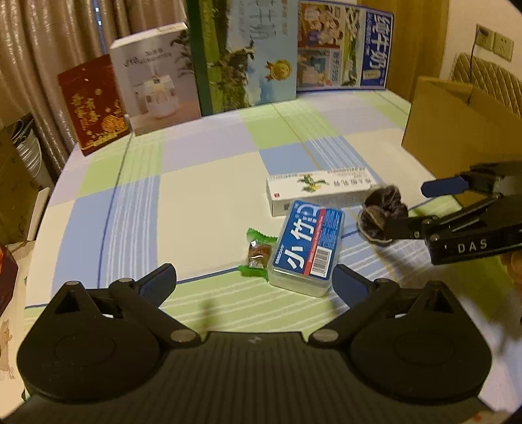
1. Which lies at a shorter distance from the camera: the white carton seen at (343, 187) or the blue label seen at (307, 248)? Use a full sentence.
For the white carton seen at (343, 187) versus the blue label seen at (307, 248), closer to the camera is the blue label.
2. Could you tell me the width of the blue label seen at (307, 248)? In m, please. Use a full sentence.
The span of the blue label seen at (307, 248) from edge to edge is 0.049 m.
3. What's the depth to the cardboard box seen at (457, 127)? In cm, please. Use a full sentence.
From the lens, the cardboard box seen at (457, 127) is about 22.6 cm away.
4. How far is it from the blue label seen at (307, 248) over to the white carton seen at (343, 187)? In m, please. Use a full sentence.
Measured in 3D, the distance from the blue label seen at (307, 248) to the white carton seen at (343, 187) is 0.093 m.
